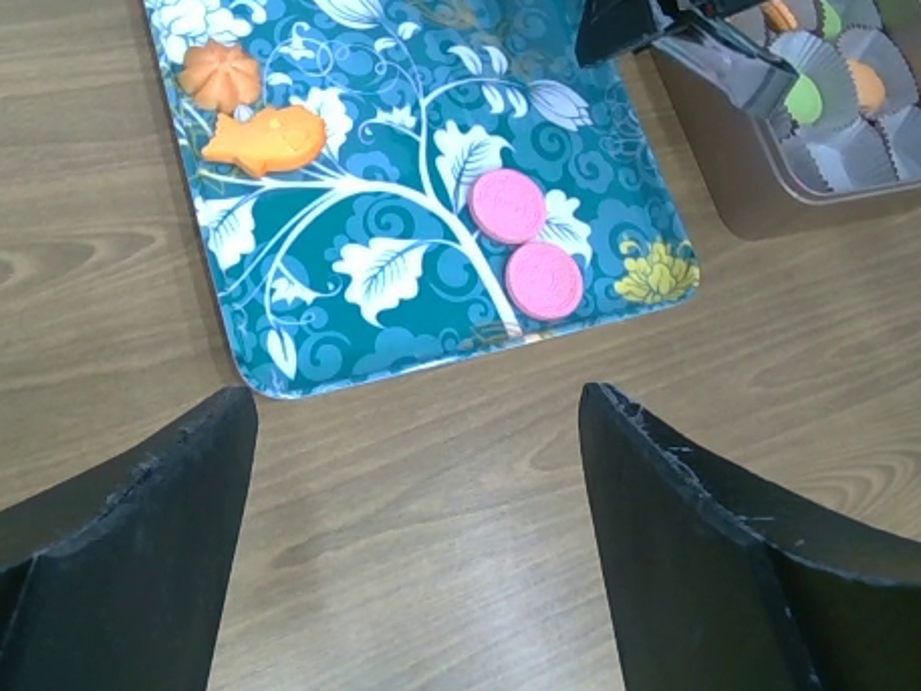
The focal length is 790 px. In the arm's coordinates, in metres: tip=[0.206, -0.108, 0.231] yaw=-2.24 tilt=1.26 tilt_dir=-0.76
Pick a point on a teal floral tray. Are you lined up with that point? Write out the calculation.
Teal floral tray: at (424, 37)
Spot straight below the gripper: (282, 525)
Error right in the picture ~ 0.064 m
Error up in the picture ~ 0.276 m
Picture right, in the arm's axes = (cos(yaw), sin(yaw)) = (cos(-2.24), sin(-2.24)) = (-0.620, -0.784)
Picture up, in the arm's axes = (-sin(yaw), cos(yaw)) = (0.784, -0.620)
Move = error right * picture right + error up * picture up = 0.064 * (-0.620, -0.784) + 0.276 * (0.784, -0.620) = (0.177, -0.221) m
New position = tip + move = (0.206, -0.108) + (0.177, -0.221) = (0.383, -0.329) m
Distance to move = sqrt(0.177**2 + (-0.221)**2) = 0.283 m
Lined up (within 0.02 m)? 0.283 >= 0.02, so no
